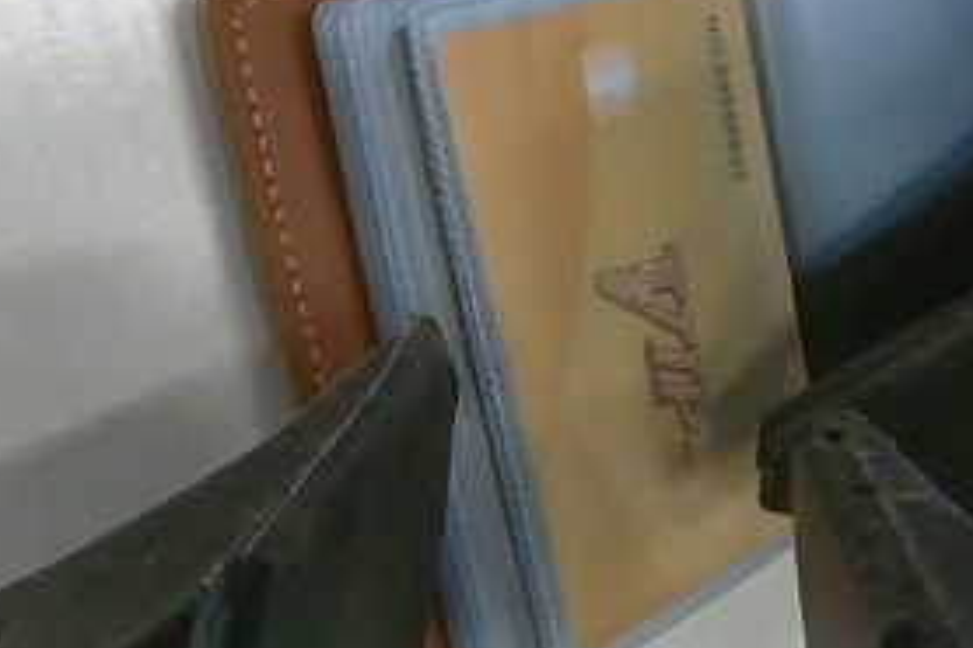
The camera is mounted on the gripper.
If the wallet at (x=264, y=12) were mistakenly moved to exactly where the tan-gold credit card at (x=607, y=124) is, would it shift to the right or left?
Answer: right
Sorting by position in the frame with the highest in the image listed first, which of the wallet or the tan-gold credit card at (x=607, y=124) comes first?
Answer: the wallet
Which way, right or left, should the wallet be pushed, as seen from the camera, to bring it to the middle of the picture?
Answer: right
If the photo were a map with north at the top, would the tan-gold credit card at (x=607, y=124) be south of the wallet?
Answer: yes
